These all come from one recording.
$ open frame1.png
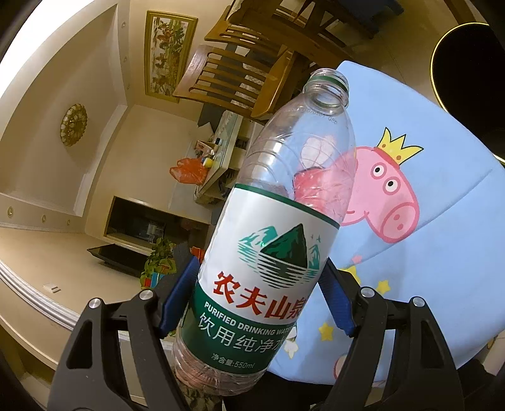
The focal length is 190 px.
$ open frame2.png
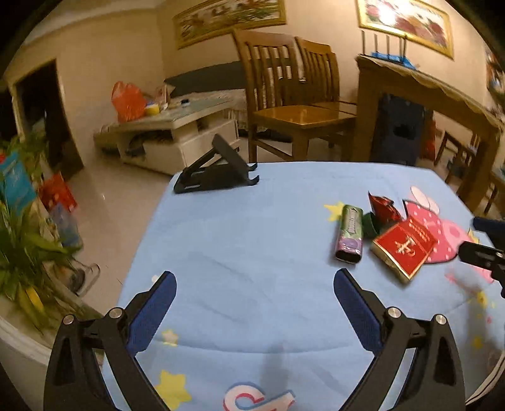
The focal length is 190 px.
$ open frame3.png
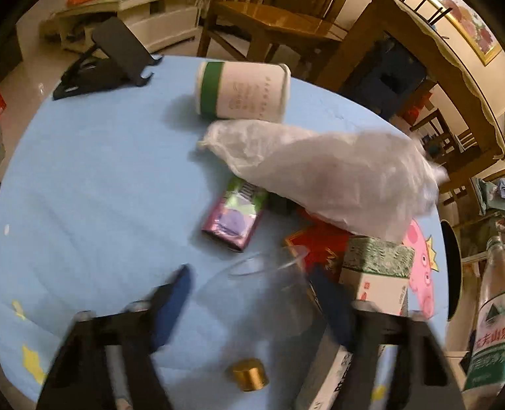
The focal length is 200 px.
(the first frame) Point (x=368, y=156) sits 206 millimetres from the camera.
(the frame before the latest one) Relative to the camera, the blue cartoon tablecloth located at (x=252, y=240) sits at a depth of 227 millimetres.
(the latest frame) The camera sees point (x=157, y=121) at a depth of 156 millimetres.
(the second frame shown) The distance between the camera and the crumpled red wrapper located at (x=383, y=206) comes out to 199 millimetres.
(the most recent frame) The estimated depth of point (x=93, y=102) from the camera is 145 millimetres.
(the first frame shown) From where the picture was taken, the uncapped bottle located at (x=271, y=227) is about 76 millimetres away.
